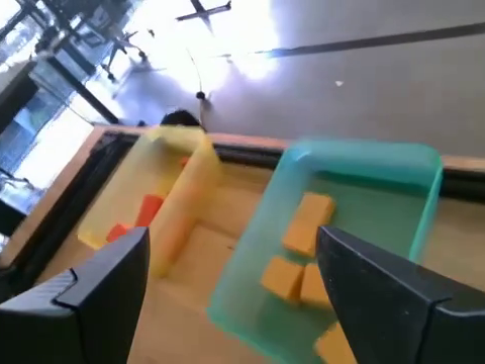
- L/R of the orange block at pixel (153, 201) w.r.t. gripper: left
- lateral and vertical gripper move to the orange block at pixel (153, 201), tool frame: 3.3 inches to the left / 4.9 inches down
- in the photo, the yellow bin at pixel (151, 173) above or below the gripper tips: above
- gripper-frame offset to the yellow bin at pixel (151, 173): 3.7 inches to the left / 4.1 inches down / 14.8 inches forward
